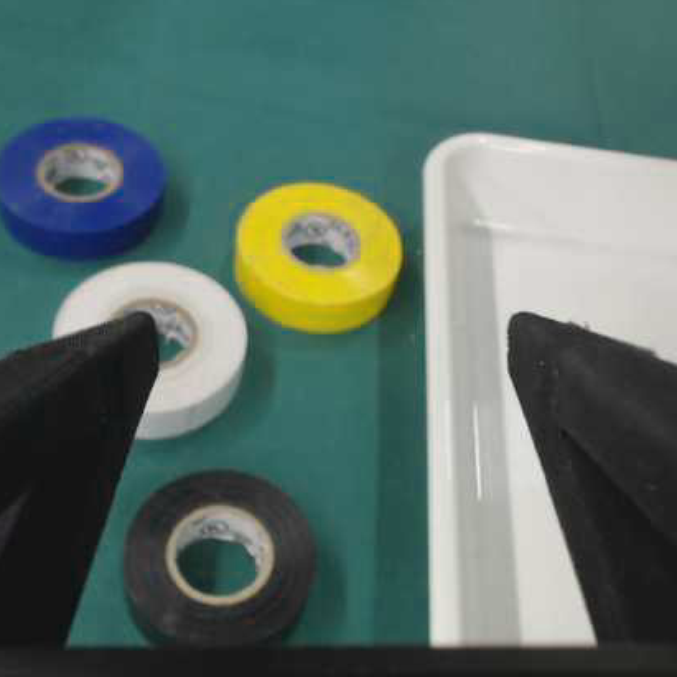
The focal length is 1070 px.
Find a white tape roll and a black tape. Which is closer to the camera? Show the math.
White tape roll: pixel (198, 315), depth ~ 42.8 cm
Black tape: pixel (172, 618), depth ~ 34.4 cm
Comparison: 34.4 < 42.8
Answer: black tape
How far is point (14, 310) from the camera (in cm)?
43.5
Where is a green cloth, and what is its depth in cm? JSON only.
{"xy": [282, 43], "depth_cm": 58.0}
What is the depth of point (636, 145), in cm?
57.4
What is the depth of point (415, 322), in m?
0.467
